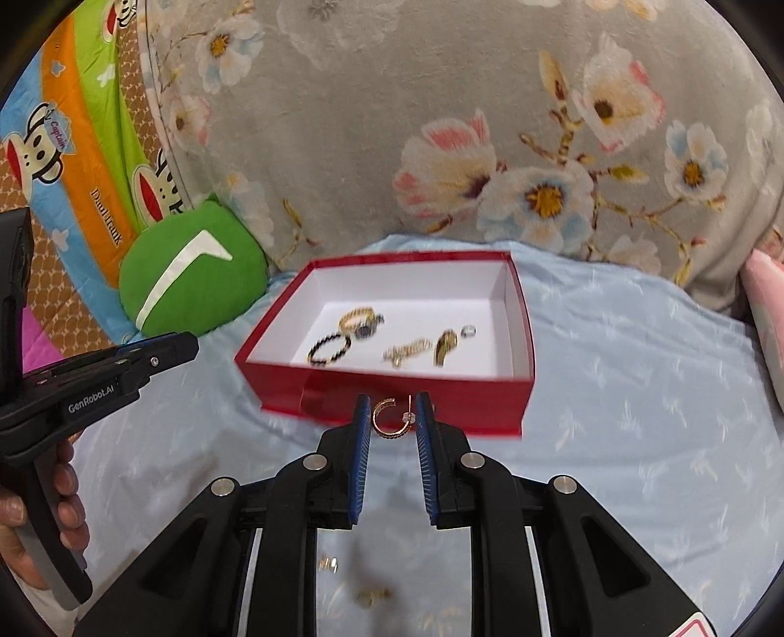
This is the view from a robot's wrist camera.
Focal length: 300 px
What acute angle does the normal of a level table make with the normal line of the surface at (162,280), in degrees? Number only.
60
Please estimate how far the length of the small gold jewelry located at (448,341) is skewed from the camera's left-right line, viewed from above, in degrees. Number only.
53
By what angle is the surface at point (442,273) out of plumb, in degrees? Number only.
4
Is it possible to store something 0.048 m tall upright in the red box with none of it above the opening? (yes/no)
Yes
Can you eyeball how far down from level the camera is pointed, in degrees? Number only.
34
